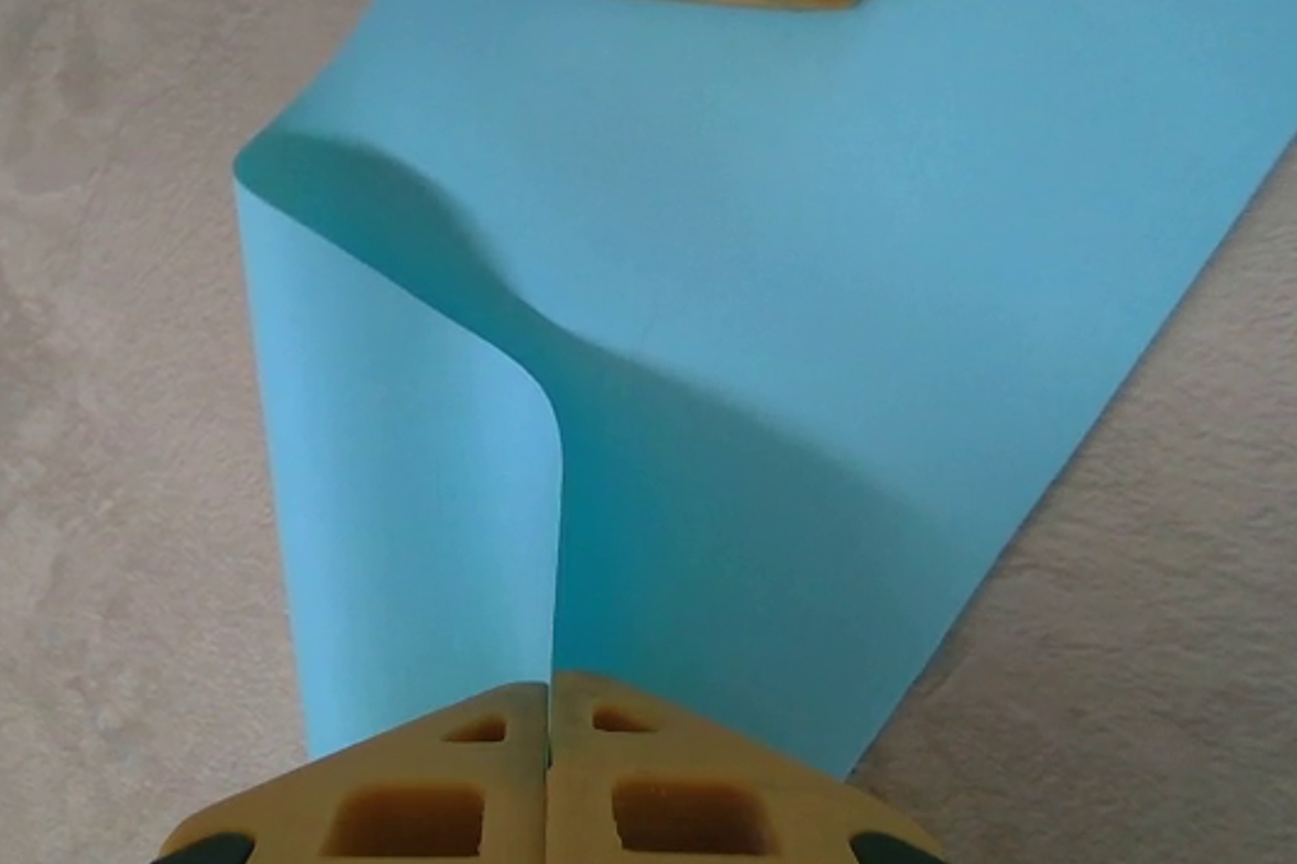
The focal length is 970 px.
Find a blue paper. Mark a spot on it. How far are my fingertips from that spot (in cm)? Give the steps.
Where the fingertips would meet: at (554, 723), depth ≈ 9.4 cm
Blue paper: at (703, 326), depth ≈ 9.9 cm
Forward = object depth − fingertip depth = 9.9 − 9.4 = 0.5 cm
Right of the fingertips ≈ 1.5 cm
Down from the fingertips ≈ -3.9 cm
Distance = √(forward² + right² + down²) = √(0.5² + 1.5² + (-3.9)²) = 4.2 cm
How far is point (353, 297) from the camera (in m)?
0.11
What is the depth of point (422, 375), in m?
0.11
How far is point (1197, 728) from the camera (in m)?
0.08
